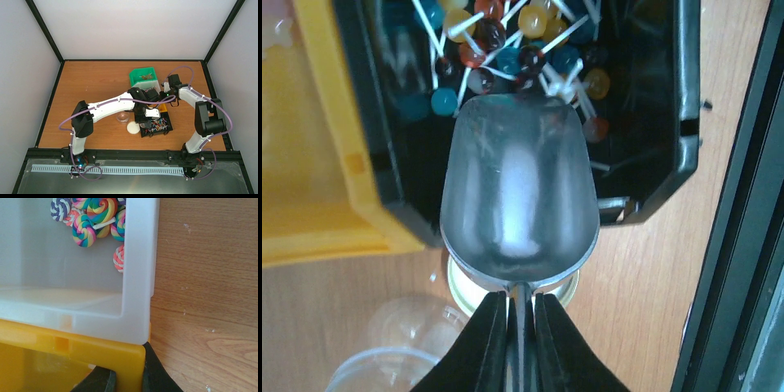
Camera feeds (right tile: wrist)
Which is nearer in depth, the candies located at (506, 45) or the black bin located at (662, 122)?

the black bin

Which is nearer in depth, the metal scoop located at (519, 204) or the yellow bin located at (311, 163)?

the metal scoop

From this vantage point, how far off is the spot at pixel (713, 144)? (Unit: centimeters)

19.5 cm

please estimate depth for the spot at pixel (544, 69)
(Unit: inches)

6.4 in

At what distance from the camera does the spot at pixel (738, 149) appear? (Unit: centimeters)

19.8 cm

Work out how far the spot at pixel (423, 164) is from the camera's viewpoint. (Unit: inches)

5.6 in

